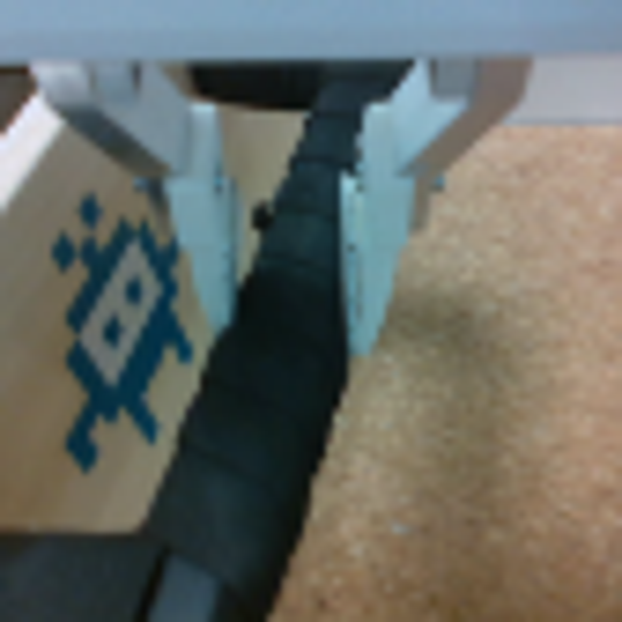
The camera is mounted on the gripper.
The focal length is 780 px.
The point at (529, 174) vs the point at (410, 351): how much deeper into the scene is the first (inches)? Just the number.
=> 2.4
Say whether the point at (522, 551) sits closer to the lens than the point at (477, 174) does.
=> yep
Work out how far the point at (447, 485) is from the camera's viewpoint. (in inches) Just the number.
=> 12.1
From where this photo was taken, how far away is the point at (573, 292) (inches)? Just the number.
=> 14.1
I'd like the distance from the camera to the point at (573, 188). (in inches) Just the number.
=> 15.8
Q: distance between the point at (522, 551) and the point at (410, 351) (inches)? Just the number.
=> 4.0
